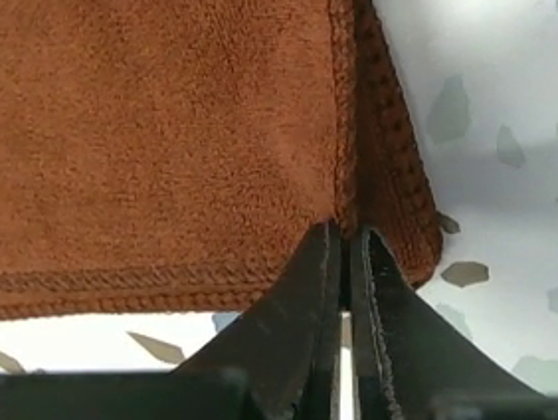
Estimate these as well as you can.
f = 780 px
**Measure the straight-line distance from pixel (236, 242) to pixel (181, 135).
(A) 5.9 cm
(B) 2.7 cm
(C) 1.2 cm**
B

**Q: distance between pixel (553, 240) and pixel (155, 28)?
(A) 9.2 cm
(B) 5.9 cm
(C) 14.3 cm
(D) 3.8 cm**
A

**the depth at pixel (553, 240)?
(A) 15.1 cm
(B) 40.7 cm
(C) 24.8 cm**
A

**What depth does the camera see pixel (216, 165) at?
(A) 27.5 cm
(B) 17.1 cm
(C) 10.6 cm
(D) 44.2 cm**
B

